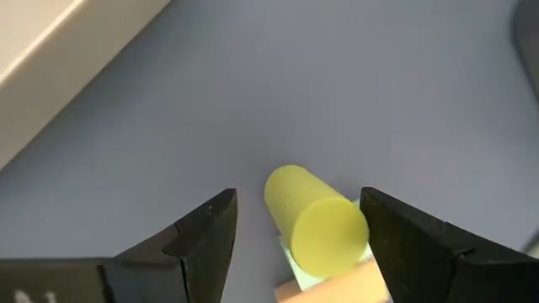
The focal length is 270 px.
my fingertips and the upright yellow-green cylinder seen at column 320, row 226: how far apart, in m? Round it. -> 0.02
